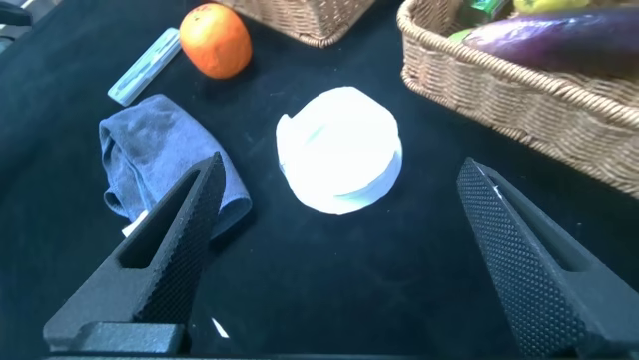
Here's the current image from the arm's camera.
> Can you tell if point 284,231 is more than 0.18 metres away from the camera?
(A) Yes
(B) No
(A)
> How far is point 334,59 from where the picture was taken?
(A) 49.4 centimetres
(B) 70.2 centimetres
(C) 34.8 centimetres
(C)
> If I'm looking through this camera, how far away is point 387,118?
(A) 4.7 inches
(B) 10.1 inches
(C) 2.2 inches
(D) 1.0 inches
(B)
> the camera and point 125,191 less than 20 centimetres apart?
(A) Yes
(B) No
(B)
